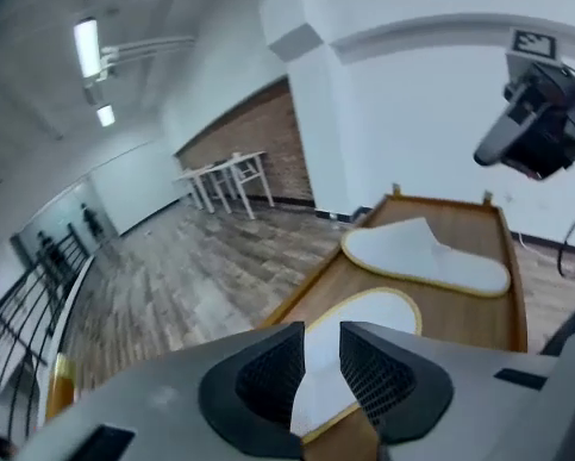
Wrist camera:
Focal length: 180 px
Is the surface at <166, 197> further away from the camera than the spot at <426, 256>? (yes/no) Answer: Yes
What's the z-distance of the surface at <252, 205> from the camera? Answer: Approximately 286.2 centimetres
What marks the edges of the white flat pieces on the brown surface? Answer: The white pieces have a yellowish border along their edges.
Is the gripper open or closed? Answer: The gripper is open, with a gap between its two dark fingers.
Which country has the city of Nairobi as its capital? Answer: Kenya
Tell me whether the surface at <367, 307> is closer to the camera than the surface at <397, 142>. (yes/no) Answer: Yes
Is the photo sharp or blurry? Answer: The photo is rather blurry, especially in the background on the left.
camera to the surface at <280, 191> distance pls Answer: Approximately 246.2 centimetres
